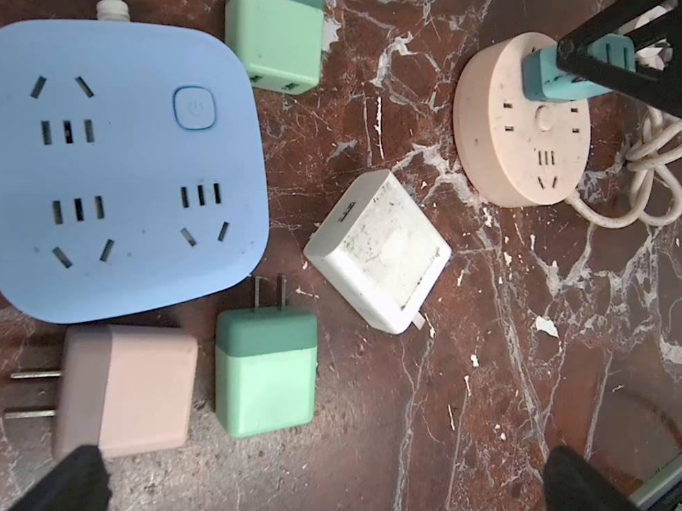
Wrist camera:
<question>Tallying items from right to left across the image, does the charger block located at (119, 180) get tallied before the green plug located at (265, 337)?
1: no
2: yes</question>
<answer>1</answer>
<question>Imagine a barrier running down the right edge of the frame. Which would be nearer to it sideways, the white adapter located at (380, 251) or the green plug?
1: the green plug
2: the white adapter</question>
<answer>2</answer>
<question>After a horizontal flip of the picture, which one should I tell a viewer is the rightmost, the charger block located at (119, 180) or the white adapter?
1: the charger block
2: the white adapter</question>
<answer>1</answer>
